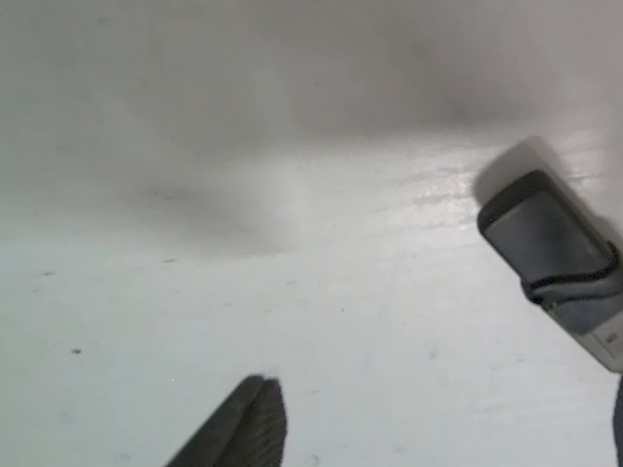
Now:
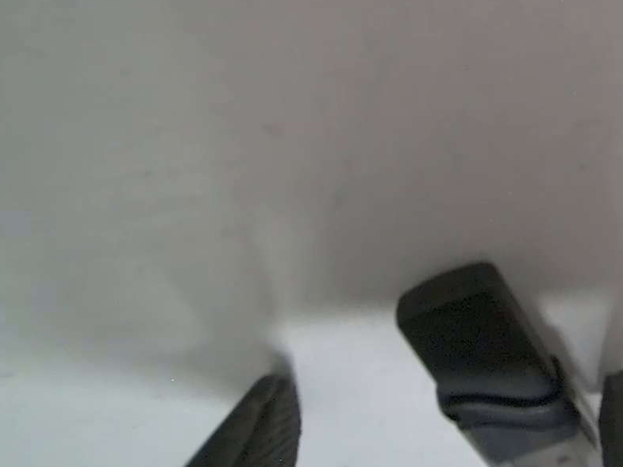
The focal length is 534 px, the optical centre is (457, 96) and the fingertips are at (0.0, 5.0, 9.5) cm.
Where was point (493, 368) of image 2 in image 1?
[562, 252]
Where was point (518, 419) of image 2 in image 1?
[590, 291]
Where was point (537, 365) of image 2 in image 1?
[595, 245]
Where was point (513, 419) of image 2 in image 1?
[586, 291]
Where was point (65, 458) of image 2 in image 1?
[200, 341]
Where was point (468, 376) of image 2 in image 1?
[543, 262]
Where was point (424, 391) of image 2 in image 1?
[508, 281]
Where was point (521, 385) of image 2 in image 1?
[586, 263]
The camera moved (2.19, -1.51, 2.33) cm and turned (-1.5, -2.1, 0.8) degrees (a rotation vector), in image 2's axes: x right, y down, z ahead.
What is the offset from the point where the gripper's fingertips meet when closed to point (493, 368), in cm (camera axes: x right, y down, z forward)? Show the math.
In image 1: (562, 252)
Lens distortion: small
Without the rotation = (562, 252) rotated by (1.5, 2.1, -0.8) degrees = (584, 237)
Disparity in y = 237 - 368 = -131 px
Pixels from centre = 237 - 96 = 141 px
Depth = (focal length × move down - pixels from centre × move ahead) / disparity = (534 × (-1.51) - 141 × 2.33) / (-131) = (-806.34 - 328.53) / (-131) = -1134.87 / (-131) = 8.7 cm
Right of the camera ≈ 0.6 cm
Down from the camera ≈ 4.1 cm
From the fingertips = (right, down, depth) - fingertips = (0.6, 4.1, 8.7) - (0.0, 5.0, 9.5) = (0.6, -0.9, -0.8) cm
If I closed now, would that point be between the fingertips? maybe
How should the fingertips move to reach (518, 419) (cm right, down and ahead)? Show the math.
In image 1: (590, 291)
Lens distortion: small
Without the rotation = (590, 291) rotated by (1.5, 2.1, -0.8) degrees = (612, 275)
Disparity in y = 275 - 419 = -144 px
Pixels from centre = 275 - 96 = 179 px
Depth = (focal length × move down - pixels from centre × move ahead) / disparity = (534 × (-1.51) - 179 × 2.33) / (-144) = (-806.34 - 417.07) / (-144) = -1223.41 / (-144) = 8.5 cm
Right of the camera ≈ 1.0 cm
Down from the camera ≈ 4.8 cm
From the fingertips = (right, down, depth) - fingertips = (1.0, 4.8, 8.5) - (0.0, 5.0, 9.5) = (1.0, -0.2, -1.0) cm
If I closed now, would that point be between the fingertips? yes
